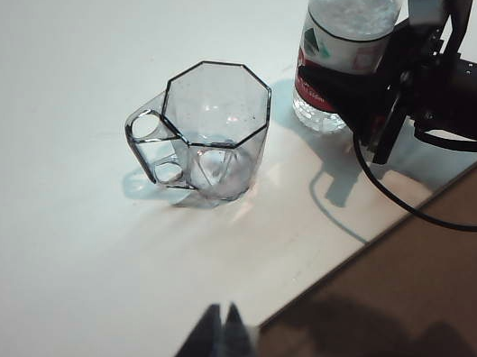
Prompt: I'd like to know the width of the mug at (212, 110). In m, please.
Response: 0.098 meters

